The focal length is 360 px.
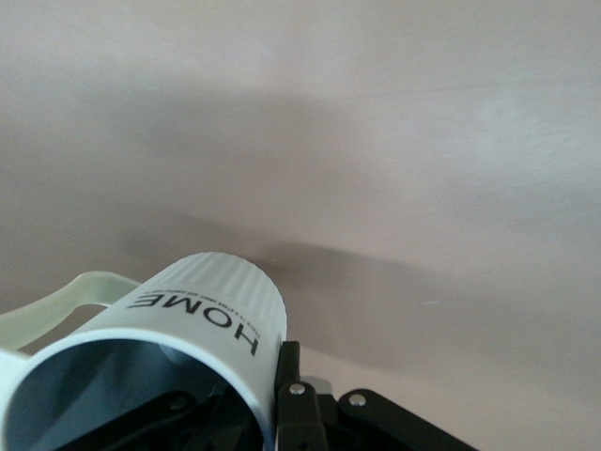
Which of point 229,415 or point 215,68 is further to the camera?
point 215,68

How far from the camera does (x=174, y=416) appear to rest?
10.3 centimetres

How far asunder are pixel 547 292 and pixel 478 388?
0.086 metres

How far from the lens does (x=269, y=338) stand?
13.9 centimetres

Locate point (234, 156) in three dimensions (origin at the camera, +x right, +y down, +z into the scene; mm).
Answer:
(-45, -47, 240)

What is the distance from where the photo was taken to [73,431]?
0.139 metres

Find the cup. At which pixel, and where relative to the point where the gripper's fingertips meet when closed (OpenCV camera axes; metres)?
[203,305], offset (-0.023, -0.033, -0.039)

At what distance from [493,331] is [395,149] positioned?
0.144 m

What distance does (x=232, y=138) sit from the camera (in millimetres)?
237

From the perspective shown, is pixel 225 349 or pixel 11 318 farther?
pixel 11 318

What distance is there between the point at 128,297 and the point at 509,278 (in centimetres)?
22.9

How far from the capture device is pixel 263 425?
0.356 ft

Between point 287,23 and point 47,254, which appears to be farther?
point 47,254

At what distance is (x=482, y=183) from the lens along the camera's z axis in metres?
0.226

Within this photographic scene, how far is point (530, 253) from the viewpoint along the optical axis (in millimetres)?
234

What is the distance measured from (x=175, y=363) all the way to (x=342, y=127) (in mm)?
168

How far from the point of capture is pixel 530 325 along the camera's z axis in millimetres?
247

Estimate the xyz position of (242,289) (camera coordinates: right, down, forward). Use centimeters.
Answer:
(-2.5, 2.6, 15.0)
